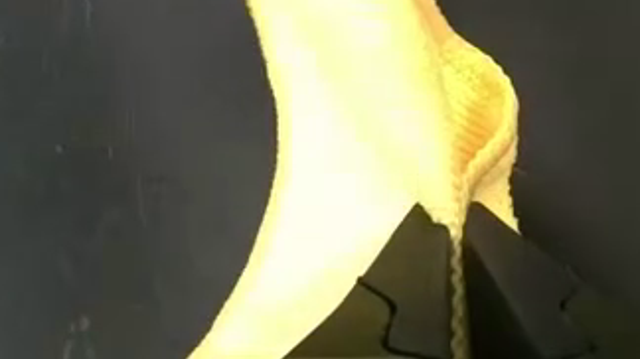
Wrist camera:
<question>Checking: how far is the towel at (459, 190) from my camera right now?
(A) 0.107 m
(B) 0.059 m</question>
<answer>(A) 0.107 m</answer>
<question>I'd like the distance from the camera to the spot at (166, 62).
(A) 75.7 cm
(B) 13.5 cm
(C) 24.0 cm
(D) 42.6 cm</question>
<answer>(C) 24.0 cm</answer>
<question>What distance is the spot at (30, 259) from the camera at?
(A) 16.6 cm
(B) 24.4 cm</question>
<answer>(B) 24.4 cm</answer>
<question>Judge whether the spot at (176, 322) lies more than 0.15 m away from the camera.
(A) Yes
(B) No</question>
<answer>(A) Yes</answer>
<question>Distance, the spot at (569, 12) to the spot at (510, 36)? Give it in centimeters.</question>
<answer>2.1 cm</answer>
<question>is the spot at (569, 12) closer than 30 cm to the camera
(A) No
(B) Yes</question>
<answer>(B) Yes</answer>
